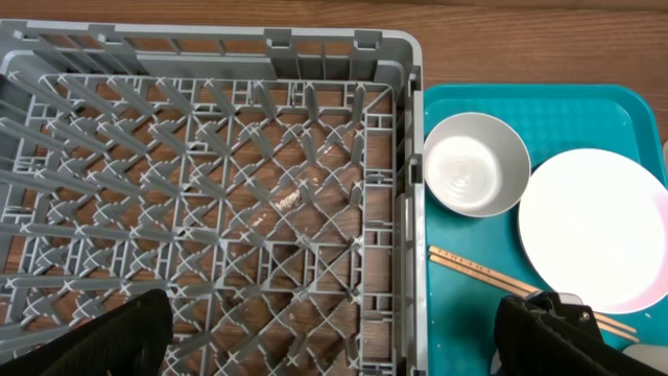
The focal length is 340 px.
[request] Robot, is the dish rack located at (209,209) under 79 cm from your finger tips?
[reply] Yes
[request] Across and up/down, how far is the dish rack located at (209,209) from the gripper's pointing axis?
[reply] Left 14.7 cm; down 12.4 cm
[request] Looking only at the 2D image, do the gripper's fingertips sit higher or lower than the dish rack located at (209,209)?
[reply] Lower
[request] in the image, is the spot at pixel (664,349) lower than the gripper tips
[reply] Yes
